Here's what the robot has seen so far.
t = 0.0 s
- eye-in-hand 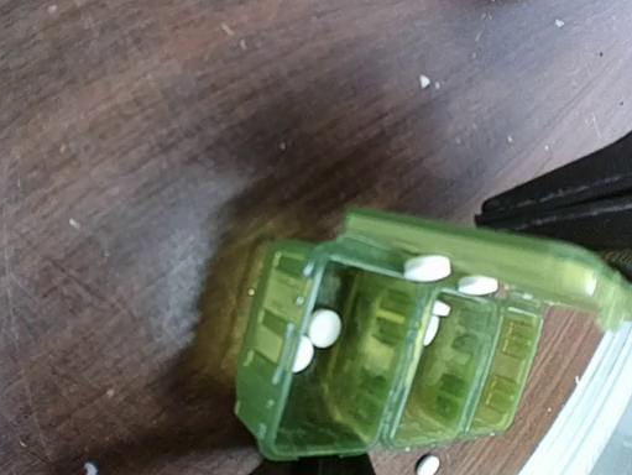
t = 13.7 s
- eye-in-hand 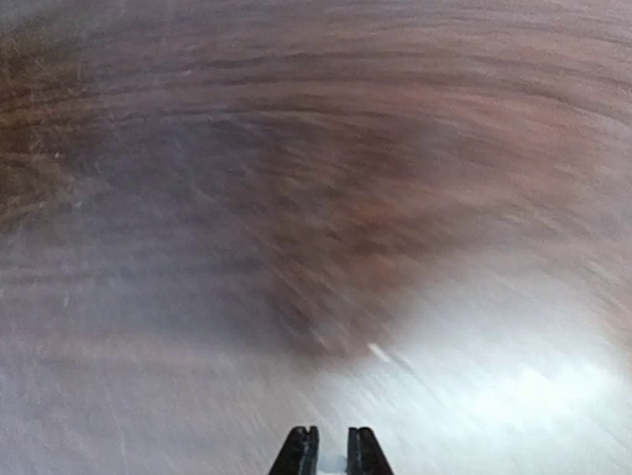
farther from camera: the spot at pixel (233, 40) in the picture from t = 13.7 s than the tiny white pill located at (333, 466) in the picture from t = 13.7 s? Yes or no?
No.
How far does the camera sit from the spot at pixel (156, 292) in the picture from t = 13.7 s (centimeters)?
Around 11.2 cm.
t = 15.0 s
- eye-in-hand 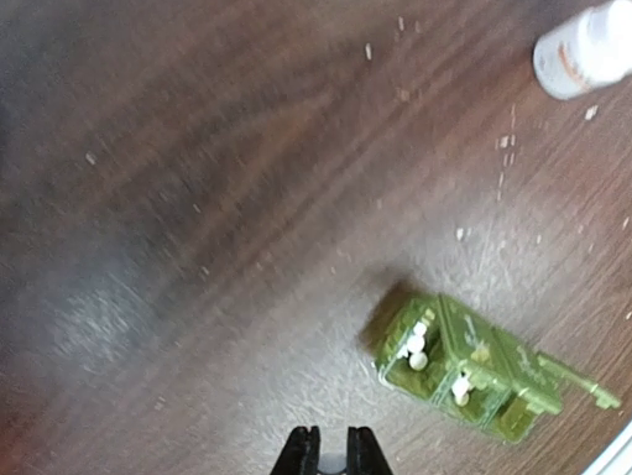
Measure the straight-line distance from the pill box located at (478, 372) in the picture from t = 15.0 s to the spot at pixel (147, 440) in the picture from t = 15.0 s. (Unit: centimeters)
Around 15.2 cm.
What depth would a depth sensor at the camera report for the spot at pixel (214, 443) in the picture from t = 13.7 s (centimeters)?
Around 12.4 cm.
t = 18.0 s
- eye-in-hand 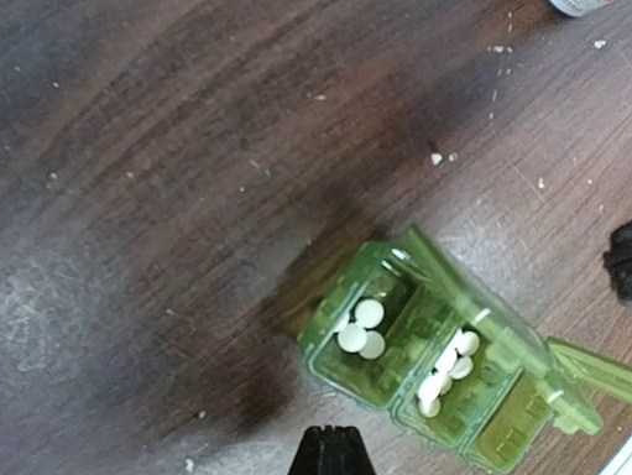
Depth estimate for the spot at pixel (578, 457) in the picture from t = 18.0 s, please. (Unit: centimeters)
Around 15.0 cm.
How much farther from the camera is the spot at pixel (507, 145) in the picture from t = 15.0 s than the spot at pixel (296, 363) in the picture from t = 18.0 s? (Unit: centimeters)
6.2 cm.
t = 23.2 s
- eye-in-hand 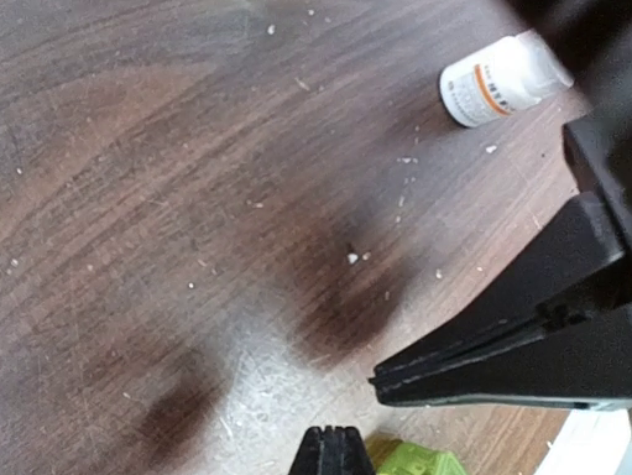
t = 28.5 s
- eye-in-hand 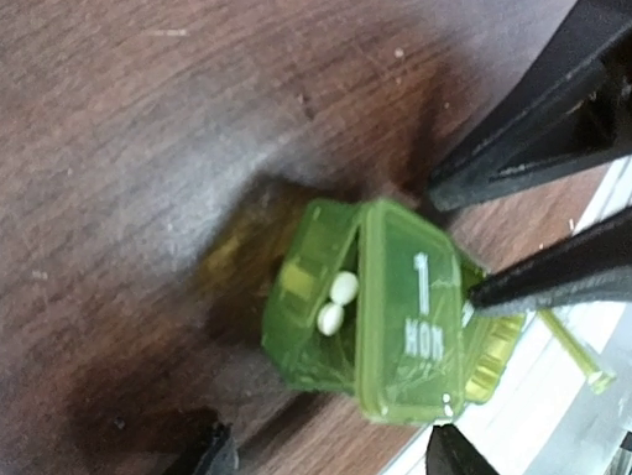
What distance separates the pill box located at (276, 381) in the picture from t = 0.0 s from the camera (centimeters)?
Around 6.8 cm.
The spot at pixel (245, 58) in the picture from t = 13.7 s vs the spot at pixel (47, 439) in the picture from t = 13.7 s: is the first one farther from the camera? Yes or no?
No.
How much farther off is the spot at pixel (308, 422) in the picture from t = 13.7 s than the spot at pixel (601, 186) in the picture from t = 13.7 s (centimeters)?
Around 2.6 cm.
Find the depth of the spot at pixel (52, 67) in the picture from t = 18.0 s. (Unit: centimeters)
Around 9.5 cm.
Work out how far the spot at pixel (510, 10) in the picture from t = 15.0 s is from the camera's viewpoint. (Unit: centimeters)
Around 17.4 cm.
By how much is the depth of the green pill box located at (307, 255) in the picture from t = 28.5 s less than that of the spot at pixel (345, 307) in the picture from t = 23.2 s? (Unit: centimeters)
6.4 cm.
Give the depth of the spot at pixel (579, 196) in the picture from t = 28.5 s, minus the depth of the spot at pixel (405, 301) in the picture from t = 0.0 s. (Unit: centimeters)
10.4 cm.
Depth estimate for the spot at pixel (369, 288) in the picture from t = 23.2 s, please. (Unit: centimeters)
Around 15.3 cm.
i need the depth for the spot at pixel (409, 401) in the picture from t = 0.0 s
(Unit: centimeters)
Around 9.5 cm.
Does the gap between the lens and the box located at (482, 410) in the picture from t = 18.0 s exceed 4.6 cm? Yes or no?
Yes.
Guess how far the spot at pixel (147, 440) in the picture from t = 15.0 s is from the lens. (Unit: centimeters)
Around 17.3 cm.
